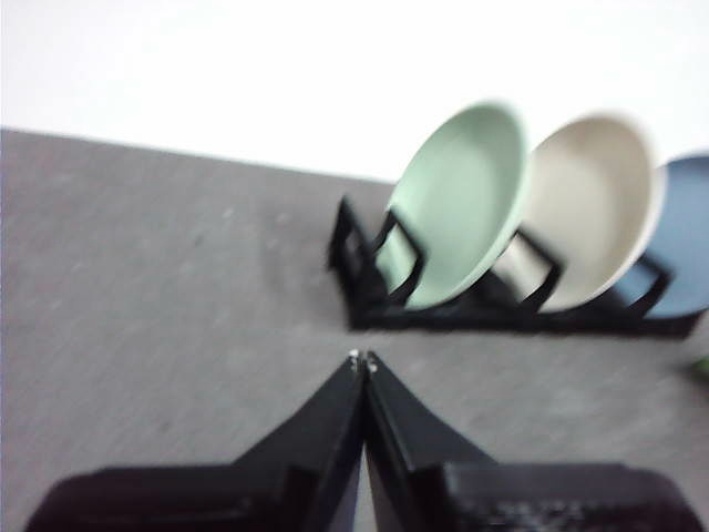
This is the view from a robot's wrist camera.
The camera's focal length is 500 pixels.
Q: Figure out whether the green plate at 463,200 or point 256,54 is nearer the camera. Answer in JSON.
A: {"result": "green plate at 463,200"}
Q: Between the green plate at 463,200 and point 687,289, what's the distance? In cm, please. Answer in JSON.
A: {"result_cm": 26.9}
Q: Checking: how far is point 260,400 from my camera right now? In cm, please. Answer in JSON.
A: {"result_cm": 34.2}
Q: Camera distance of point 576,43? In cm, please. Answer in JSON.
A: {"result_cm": 78.1}
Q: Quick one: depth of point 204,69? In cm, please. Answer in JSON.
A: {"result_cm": 67.5}
